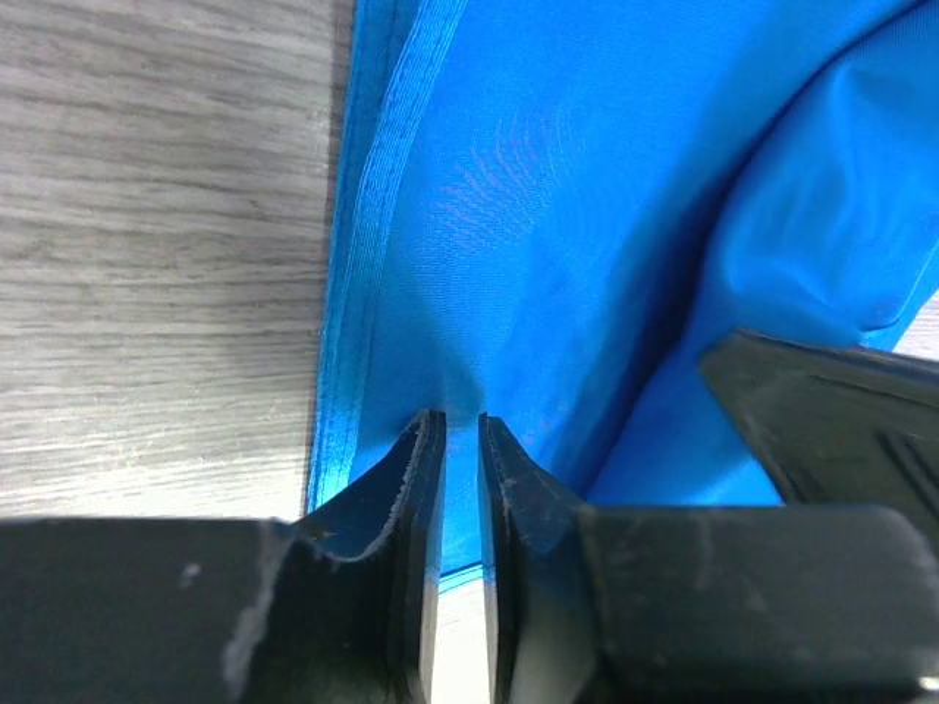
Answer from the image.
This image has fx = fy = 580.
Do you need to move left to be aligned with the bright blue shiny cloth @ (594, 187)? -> No.
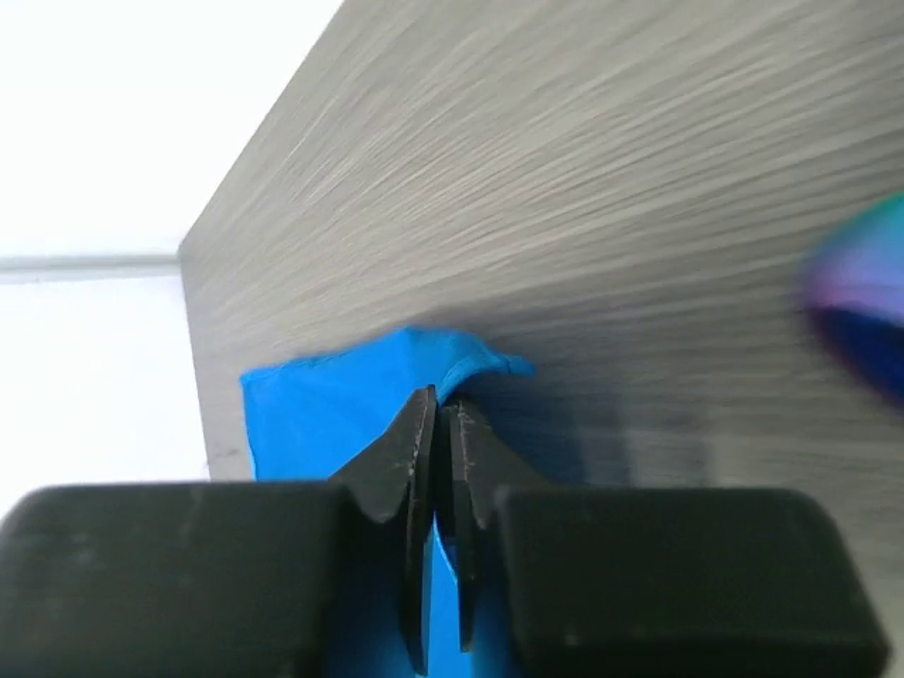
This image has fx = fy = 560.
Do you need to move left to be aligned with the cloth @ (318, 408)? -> Yes.
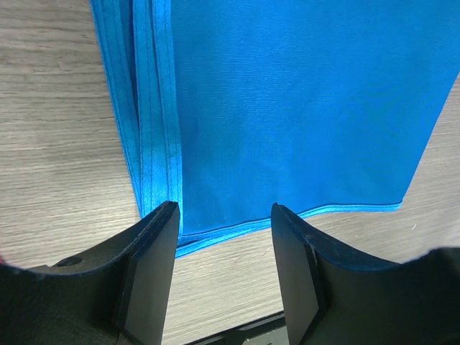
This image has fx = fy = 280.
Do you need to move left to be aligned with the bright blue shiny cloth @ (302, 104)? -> No.
